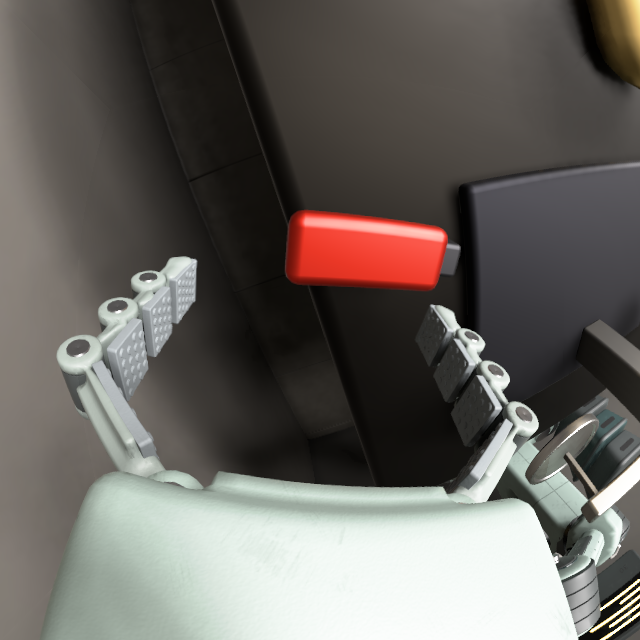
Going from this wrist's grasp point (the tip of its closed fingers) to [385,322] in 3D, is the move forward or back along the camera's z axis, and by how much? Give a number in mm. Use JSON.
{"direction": "forward", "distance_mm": 88}

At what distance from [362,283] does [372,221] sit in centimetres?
3.0

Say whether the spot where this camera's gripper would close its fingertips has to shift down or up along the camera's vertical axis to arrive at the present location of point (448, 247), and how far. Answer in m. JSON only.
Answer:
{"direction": "up", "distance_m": 0.030}

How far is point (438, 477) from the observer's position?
15.36 inches

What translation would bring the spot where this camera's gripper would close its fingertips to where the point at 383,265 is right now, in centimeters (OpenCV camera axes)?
(3.4, -1.7, -0.4)

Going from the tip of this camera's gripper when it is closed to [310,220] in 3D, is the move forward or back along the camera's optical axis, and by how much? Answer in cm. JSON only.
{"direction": "back", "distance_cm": 1.9}

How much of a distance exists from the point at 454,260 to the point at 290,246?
0.294ft

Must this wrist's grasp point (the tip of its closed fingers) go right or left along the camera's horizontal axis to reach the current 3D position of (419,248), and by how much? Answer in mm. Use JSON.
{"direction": "right", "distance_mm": 52}

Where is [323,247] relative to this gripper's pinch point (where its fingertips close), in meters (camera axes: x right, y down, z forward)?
(0.005, -0.023, -0.013)

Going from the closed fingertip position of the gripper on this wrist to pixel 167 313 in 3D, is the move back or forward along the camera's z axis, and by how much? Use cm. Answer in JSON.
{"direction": "back", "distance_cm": 3.7}

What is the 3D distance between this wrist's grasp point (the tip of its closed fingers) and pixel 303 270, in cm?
1.7

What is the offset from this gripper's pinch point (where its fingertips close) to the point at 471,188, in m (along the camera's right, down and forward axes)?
(0.104, -0.078, 0.028)

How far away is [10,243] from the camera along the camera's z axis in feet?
0.59

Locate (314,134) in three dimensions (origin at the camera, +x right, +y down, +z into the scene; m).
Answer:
(-0.003, -0.111, 0.163)

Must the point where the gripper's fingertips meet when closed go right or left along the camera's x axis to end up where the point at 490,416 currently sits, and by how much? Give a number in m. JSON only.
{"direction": "right", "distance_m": 0.062}

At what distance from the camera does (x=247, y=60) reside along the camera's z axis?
0.439 ft

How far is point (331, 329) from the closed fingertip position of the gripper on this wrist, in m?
0.09

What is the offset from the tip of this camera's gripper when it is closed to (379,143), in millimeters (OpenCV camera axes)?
(40, -101, 21)

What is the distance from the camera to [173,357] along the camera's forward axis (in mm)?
474

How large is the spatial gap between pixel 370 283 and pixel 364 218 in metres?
0.03
